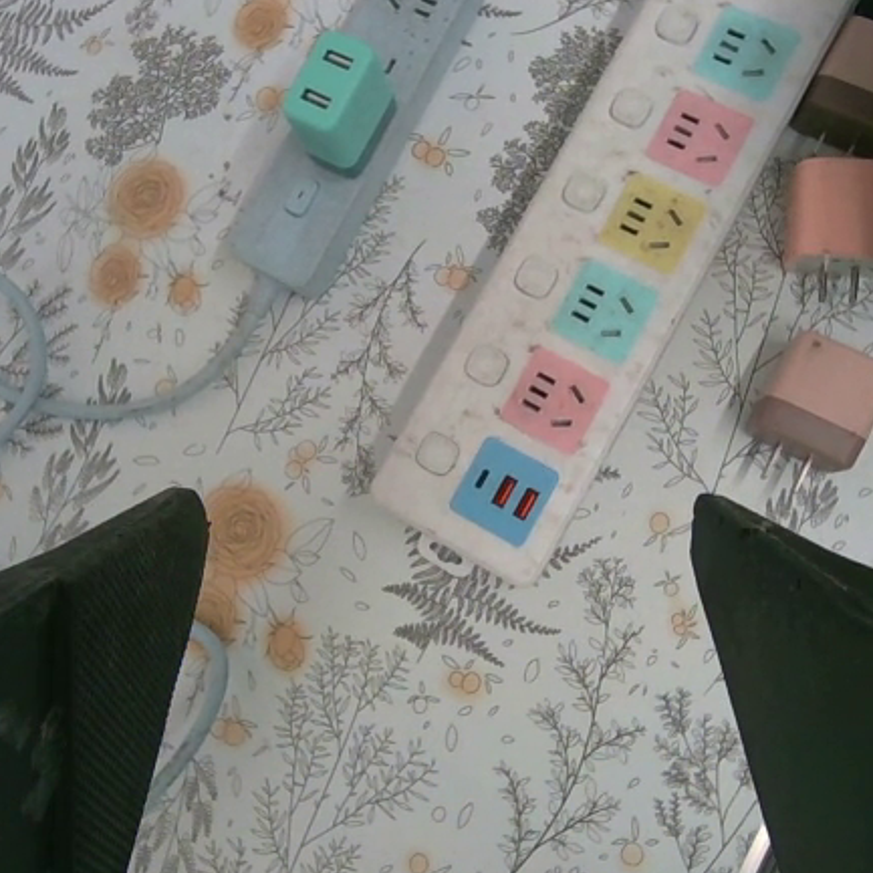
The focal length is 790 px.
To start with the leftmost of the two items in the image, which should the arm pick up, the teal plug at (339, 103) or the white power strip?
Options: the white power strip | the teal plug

the teal plug

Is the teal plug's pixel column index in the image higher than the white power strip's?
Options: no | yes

no

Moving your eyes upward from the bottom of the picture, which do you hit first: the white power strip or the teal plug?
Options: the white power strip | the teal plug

the white power strip

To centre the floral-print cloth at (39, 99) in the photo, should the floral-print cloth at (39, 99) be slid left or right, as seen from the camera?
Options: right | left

right

